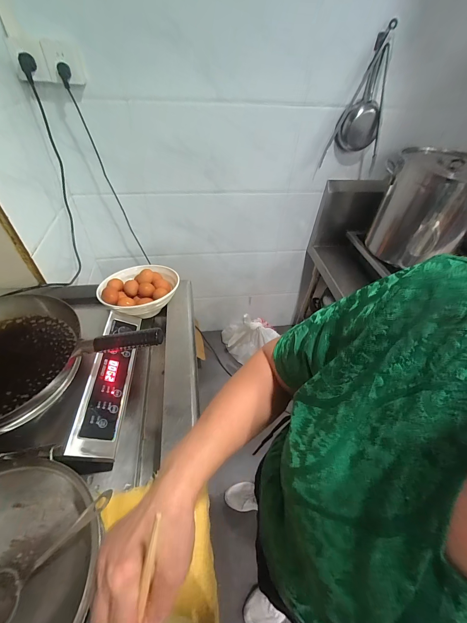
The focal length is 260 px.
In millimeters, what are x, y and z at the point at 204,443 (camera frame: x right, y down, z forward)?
(-32, 145, 289)

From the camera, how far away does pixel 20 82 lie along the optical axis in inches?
28.85

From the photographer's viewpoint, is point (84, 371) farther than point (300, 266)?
No

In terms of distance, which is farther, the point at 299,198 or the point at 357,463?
the point at 299,198

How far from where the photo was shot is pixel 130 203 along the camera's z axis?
1056 mm

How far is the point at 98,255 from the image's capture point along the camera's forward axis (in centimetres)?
116.2

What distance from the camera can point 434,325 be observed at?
18.7 cm

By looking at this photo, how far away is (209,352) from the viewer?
1.55 m

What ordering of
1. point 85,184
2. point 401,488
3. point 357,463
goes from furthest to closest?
point 85,184, point 357,463, point 401,488

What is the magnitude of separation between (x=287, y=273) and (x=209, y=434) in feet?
4.08

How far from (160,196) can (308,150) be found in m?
0.61

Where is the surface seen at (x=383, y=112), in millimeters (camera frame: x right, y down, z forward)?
(499, -663, 879)

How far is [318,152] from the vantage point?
1029 mm

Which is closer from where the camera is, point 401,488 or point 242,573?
point 401,488

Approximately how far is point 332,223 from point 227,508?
130.0 centimetres

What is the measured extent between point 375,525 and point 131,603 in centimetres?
18.9

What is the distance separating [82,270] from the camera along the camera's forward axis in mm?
1162

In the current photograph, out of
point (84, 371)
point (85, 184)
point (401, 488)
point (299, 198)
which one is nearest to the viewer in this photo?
point (401, 488)

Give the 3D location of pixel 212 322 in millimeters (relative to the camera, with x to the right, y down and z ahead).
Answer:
(-131, 67, 1618)

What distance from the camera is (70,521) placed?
408 mm

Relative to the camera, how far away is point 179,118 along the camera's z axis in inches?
33.67

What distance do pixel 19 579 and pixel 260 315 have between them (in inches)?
55.53

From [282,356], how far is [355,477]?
0.15m
